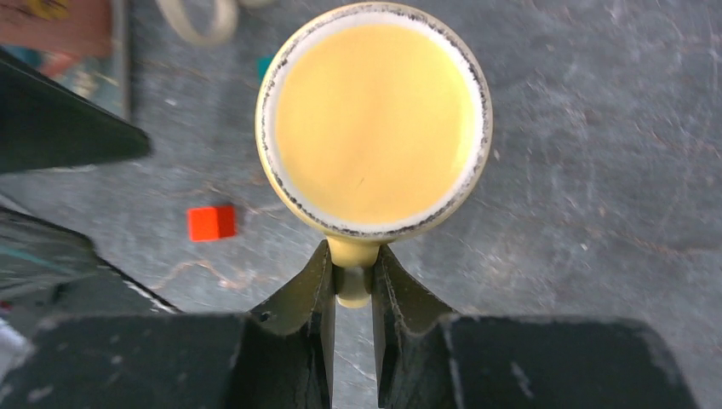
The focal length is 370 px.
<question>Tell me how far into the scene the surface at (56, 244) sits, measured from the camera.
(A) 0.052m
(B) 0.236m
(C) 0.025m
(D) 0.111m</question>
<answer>(D) 0.111m</answer>
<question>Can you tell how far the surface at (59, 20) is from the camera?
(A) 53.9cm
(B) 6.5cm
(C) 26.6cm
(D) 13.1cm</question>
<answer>(C) 26.6cm</answer>
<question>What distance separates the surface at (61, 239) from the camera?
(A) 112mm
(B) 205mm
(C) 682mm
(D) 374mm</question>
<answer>(A) 112mm</answer>
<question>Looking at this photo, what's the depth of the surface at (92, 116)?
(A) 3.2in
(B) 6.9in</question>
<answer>(B) 6.9in</answer>
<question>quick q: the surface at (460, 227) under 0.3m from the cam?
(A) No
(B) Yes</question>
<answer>(B) Yes</answer>
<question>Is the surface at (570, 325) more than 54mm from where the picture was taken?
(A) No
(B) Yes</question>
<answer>(A) No</answer>
